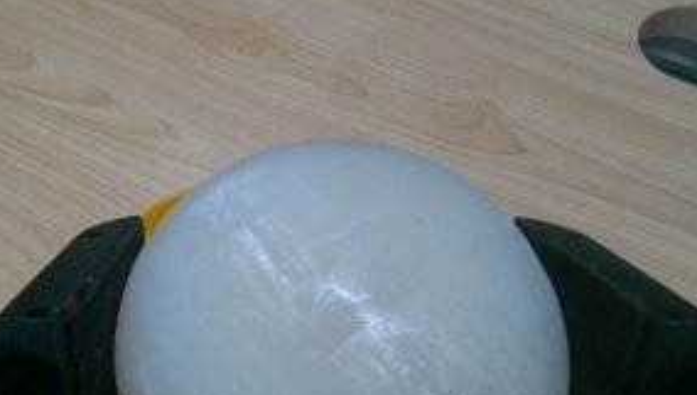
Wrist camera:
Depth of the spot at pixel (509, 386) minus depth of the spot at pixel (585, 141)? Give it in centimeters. -15.8 cm
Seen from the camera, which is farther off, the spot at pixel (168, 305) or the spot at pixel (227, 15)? the spot at pixel (227, 15)
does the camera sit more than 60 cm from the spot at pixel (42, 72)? no
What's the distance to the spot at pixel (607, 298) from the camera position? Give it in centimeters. 7.9 cm
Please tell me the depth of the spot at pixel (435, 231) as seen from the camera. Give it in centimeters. 7.5 cm
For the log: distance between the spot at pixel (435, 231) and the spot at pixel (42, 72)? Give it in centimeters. 23.2 cm
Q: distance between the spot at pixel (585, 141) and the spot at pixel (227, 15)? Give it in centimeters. 16.9 cm
